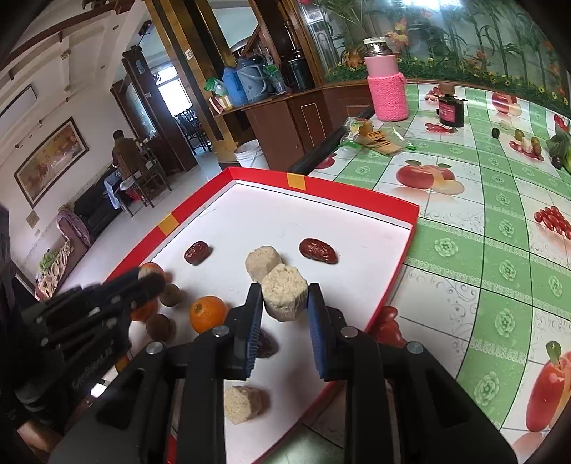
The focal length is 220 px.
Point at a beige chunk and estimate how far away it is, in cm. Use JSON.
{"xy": [262, 260], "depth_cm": 16.6}
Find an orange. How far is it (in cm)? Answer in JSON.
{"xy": [209, 311], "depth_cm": 14.2}
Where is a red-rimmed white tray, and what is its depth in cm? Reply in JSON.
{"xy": [244, 210], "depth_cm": 26.2}
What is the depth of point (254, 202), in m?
0.267
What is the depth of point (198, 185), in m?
2.585
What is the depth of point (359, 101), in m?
1.086
